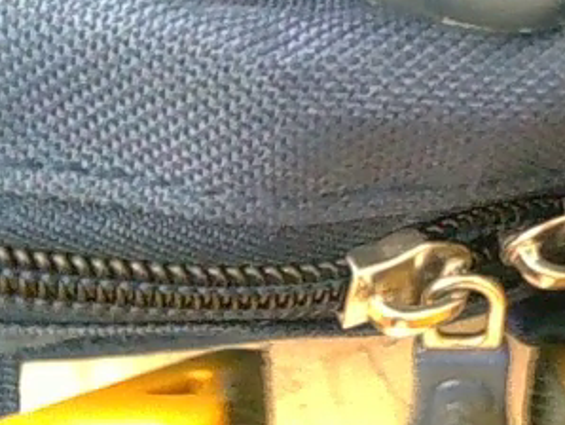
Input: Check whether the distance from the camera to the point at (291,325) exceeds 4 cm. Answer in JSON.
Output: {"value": true}
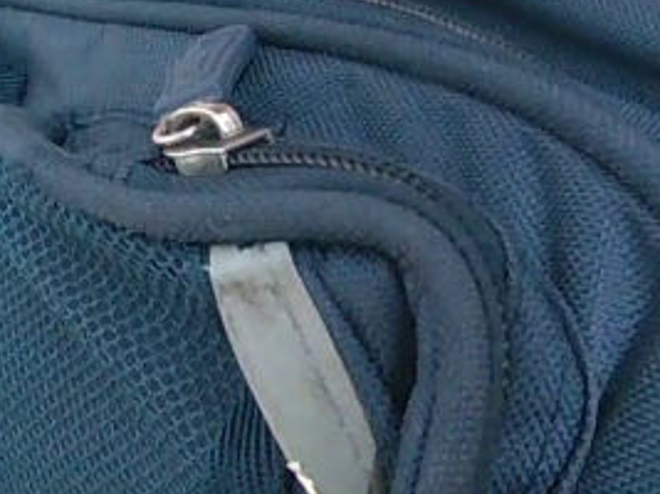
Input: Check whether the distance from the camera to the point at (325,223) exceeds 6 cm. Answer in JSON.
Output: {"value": true}
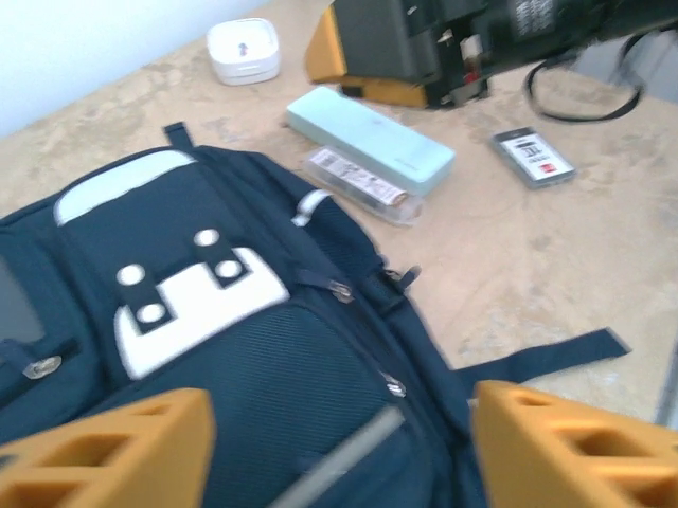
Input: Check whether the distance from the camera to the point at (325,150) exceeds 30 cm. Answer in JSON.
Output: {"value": true}
